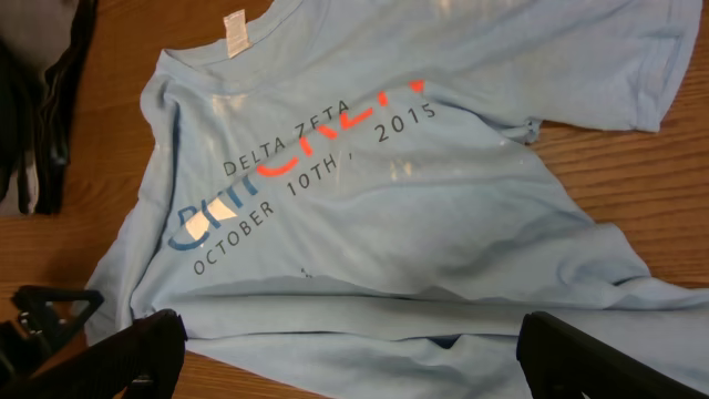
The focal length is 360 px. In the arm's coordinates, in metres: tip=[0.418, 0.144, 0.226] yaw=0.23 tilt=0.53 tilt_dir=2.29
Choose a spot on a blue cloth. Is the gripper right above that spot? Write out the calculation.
Blue cloth: pixel (412, 238)
Where the gripper would land: (423, 247)
Error right in the image ≈ -0.010 m
Error up in the image ≈ 0.007 m
Image right, in the arm's axes = (cos(yaw), sin(yaw)) = (cos(0.23), sin(0.23)) = (0.974, 0.228)
Image up, in the arm's axes = (-sin(yaw), cos(yaw)) = (-0.228, 0.974)
Move = error right · image right + error up · image up = -0.010 · (0.974, 0.228) + 0.007 · (-0.228, 0.974) = (-0.011, 0.005) m
Target = tip + move = (0.418, 0.144) + (-0.011, 0.005) = (0.407, 0.149) m
Distance to move = √((-0.011)² + 0.005²) = 0.012 m
Lined up (within 0.02 m)? 0.012 < 0.02, so yes
